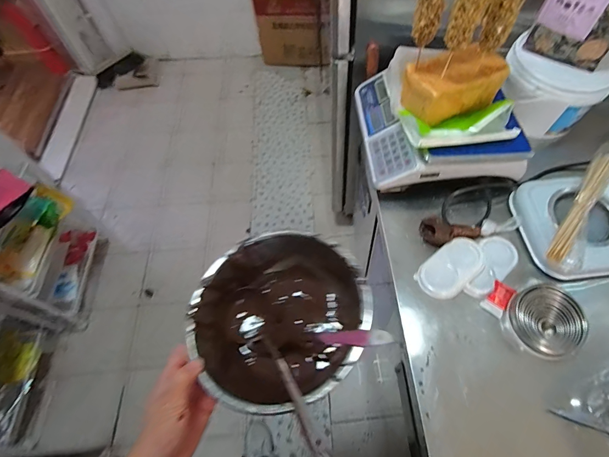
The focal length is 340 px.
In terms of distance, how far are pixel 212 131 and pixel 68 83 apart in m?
0.97

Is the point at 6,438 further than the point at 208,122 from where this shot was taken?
No

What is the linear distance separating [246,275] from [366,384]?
96.2 centimetres

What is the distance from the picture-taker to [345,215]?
4.862 feet

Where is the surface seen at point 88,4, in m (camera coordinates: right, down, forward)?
(-1.161, -1.223, 1.999)

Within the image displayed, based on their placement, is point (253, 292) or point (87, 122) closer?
point (253, 292)

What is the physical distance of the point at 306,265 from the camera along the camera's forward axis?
19.81 inches

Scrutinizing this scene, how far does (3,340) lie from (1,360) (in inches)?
2.58

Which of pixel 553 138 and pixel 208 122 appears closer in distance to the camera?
pixel 553 138

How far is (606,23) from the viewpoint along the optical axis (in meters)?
0.62

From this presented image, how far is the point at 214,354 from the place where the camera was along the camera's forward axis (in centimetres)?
42.2

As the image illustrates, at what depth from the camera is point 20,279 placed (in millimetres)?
1183

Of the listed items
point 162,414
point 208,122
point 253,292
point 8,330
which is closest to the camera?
point 162,414

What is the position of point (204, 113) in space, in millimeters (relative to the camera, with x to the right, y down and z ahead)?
(-564, -658, 2040)

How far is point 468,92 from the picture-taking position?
0.66 metres

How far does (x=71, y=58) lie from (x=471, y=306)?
2.56m

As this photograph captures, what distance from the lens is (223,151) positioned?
1884 millimetres

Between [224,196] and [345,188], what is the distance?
652mm

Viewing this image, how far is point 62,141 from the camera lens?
76.67 inches

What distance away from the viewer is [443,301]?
24.76 inches

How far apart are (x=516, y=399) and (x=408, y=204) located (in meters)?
0.43

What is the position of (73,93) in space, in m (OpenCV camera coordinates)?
(-1.326, -0.789, 2.144)

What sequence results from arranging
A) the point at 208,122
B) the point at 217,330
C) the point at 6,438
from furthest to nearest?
the point at 208,122 → the point at 6,438 → the point at 217,330
